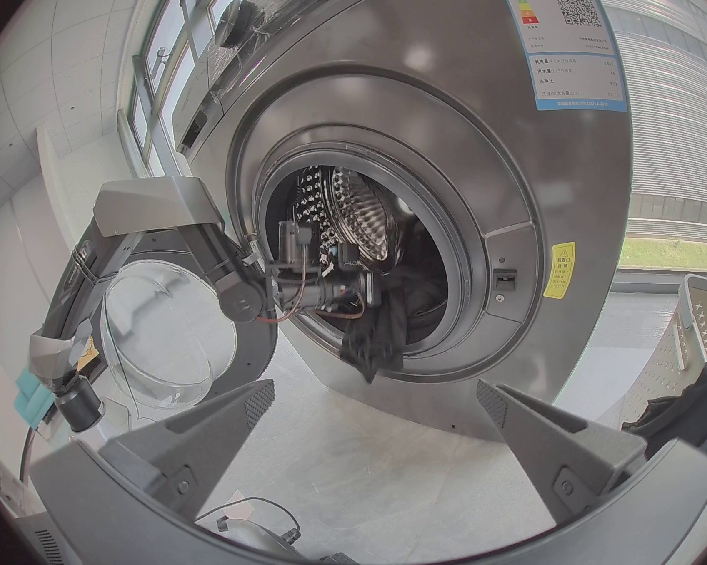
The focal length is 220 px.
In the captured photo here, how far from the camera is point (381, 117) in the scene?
143mm

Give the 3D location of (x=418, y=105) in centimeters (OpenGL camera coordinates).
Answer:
(4.4, 12.7, -12.2)

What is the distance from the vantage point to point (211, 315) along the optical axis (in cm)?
35.4

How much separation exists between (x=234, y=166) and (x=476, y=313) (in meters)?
0.370

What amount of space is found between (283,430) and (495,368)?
65.1 cm

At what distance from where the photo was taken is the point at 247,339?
1.366ft

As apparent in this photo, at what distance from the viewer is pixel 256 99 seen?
0.178m

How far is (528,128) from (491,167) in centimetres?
3.8

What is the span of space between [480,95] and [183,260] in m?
0.449

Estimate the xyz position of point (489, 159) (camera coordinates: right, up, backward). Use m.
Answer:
(0.094, 0.086, -0.120)

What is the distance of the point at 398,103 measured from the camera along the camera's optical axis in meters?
0.128

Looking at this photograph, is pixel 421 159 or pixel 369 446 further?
pixel 369 446

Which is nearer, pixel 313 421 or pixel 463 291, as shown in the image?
pixel 463 291

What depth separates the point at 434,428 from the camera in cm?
46.3

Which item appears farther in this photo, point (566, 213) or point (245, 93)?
point (245, 93)

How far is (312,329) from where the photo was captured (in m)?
0.444

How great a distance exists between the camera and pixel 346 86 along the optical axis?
136 millimetres

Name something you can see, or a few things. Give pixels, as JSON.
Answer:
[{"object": "black fabric garment", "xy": [378, 346]}]
